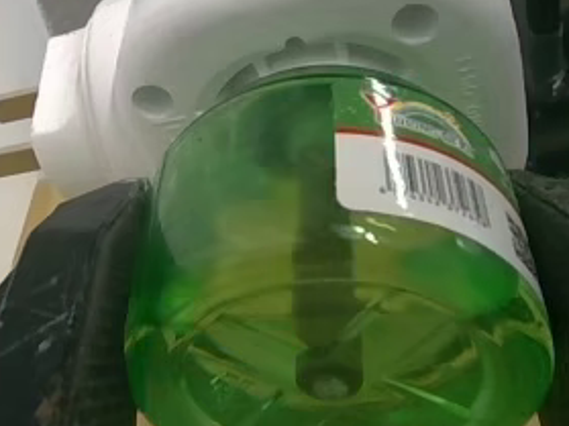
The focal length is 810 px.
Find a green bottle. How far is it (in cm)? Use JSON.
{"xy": [337, 329], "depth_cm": 7.7}
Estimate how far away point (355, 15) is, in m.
0.099
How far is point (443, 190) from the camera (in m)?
0.078
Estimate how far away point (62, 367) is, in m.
0.062
